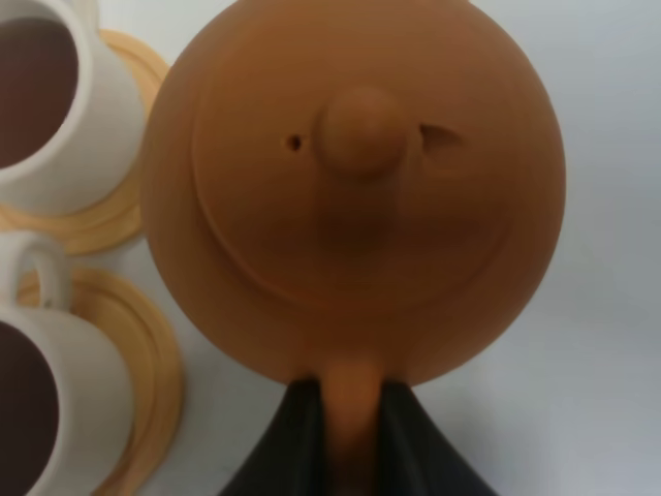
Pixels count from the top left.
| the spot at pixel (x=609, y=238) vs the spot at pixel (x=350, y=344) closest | the spot at pixel (x=350, y=344) |
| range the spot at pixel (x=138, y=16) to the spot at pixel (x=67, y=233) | 7 cm |
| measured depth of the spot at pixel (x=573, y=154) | 17 cm |
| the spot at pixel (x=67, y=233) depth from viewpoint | 19 cm |
